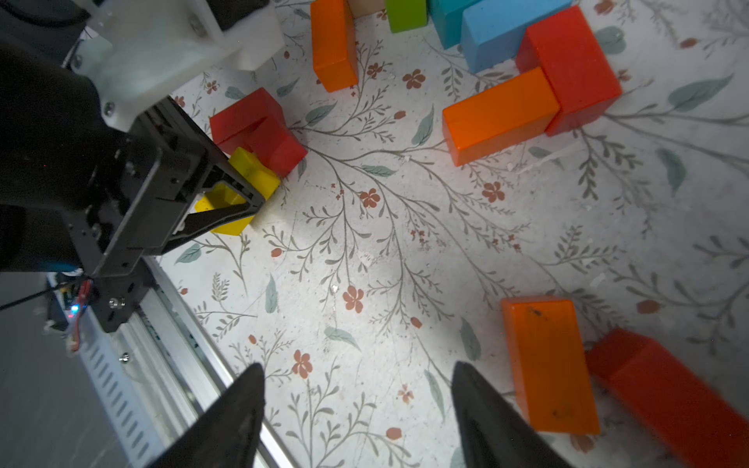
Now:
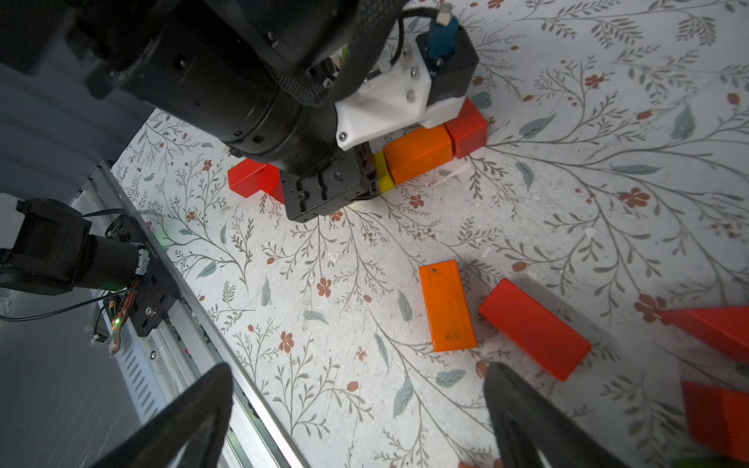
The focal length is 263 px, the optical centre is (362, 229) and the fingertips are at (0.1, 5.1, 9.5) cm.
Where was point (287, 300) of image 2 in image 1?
[302, 309]
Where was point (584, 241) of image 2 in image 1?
out of view
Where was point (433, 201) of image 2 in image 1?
[520, 195]
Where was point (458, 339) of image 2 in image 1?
[572, 420]
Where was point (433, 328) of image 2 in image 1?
[531, 397]
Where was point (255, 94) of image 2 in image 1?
out of view
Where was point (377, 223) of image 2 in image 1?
[432, 218]
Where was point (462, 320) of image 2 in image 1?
[580, 394]
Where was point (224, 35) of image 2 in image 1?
out of view
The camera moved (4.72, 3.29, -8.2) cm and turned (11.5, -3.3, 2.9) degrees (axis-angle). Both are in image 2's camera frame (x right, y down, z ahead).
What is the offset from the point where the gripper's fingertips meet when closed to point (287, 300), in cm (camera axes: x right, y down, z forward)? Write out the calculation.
Match in image 1: (302, 309)
Lens distortion: small
Without the rotation = (302, 309) rotated by (-11.5, 3.3, -2.9) degrees = (319, 373)
Parallax in y = 373 − 300 = 73 px
Pixels from centre = 373 − 229 = 144 px
Depth = (focal length × move down − pixels from centre × move ahead) ÷ parallax = (263 × 3.29 − 144 × (-8.2)) ÷ 73 = (865.27 − (-1180.8)) ÷ 73 = 2046.07 ÷ 73 = 28.0 cm
Right of the camera ≈ -8.0 cm
Down from the camera ≈ 7.0 cm
From the fingertips = (right, down, depth) − fingertips = (-8.0, 7.0, 28.0) − (0.1, 5.1, 9.5) = (-8.1, 1.9, 18.5) cm
Between the fingers? no
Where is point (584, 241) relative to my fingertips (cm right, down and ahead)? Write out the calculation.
Match in image 1: out of view, so can't triangulate
Depth by eye ≈ 20.1 cm
Right of the camera = (x − centre x) × depth ÷ focal length = (584 − 362) × 20.1 ÷ 263 = 17.0 cm
Down from the camera = (y − centre y) × depth ÷ focal length = (241 − 229) × 20.1 ÷ 263 = 0.9 cm
From the fingertips = (right, down, depth) − fingertips = (17.0, 0.9, 20.1) − (0.1, 5.1, 9.5) = (16.9, -4.2, 10.6) cm
Between the fingers? no
